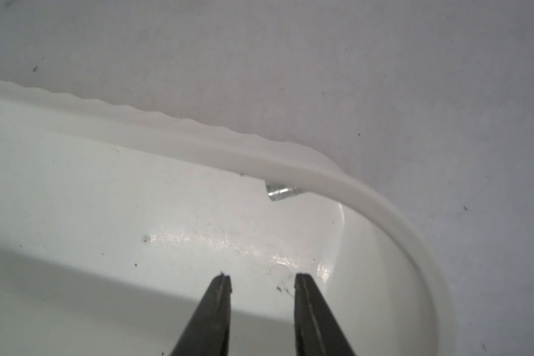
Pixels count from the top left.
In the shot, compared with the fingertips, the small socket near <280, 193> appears higher.
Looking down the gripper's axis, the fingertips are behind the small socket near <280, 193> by 0.044 m.
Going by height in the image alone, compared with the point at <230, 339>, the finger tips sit higher.
